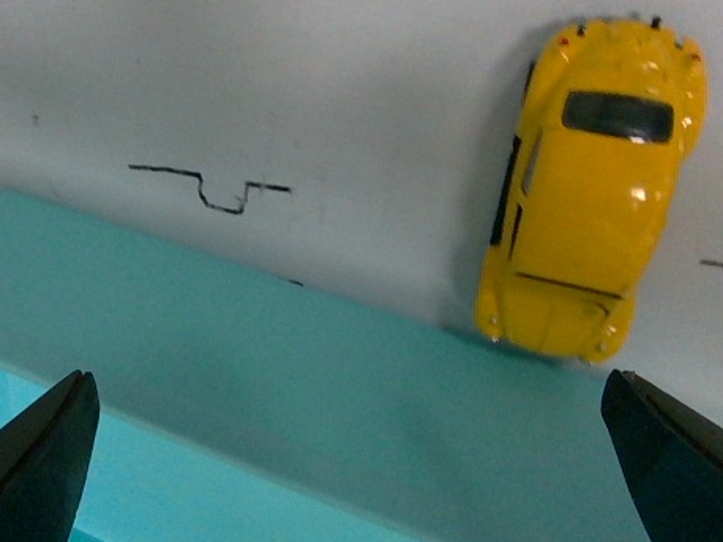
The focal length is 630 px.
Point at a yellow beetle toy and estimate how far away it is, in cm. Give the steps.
Location: (594, 184)
Edge pixels: (553, 356), (635, 19)
Span in the image = √((635 - 553)² + (356 - 19)²) = 347 px
True span ≈ 10.0 cm
Depth = focal length × true span / span in the image = 630 × 10.0 / 347 = 18.2 cm
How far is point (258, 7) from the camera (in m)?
0.218
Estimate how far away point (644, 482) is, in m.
0.090
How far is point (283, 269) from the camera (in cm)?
25.7
